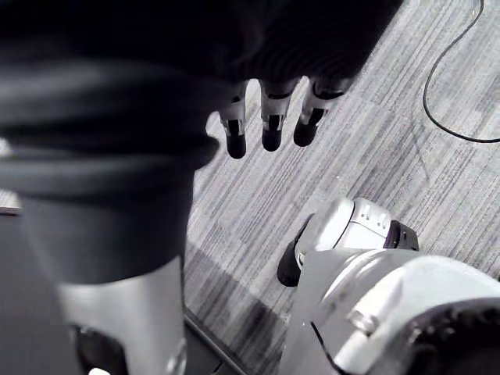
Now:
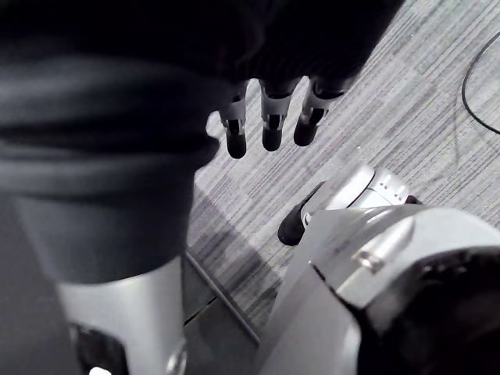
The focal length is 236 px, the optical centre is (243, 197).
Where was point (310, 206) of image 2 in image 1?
[302, 244]
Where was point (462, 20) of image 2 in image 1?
[403, 54]
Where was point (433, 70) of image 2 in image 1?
[388, 100]
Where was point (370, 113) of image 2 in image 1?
[341, 145]
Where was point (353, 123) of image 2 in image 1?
[327, 155]
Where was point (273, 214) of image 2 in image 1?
[269, 256]
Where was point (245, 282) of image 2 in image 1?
[253, 336]
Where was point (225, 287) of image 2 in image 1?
[231, 347]
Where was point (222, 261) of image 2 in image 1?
[223, 317]
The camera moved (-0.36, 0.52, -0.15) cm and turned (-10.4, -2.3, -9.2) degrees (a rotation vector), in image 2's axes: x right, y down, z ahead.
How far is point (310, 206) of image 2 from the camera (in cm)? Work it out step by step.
Same point in image 1: (302, 244)
Lens distortion: small
With the camera's turn undone = (302, 244) rotated by (10.4, 2.3, 9.2) degrees = (306, 210)
Shift in x = 306 - 310 = -4 px, too small to triangulate
Depth by eye: about 37.9 cm
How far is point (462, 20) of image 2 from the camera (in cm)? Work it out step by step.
Same point in image 1: (403, 54)
Lens distortion: too large to triangulate
Depth by eye: about 47.3 cm
